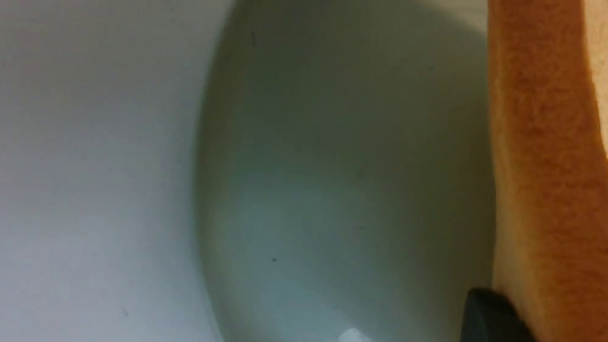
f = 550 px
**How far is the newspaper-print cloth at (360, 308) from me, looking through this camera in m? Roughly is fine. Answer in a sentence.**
I don't see any newspaper-print cloth in this image.

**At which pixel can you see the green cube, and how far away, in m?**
I can't answer that: there isn't a green cube in the photo.

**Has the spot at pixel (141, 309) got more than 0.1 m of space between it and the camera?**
Yes.

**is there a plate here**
Yes.

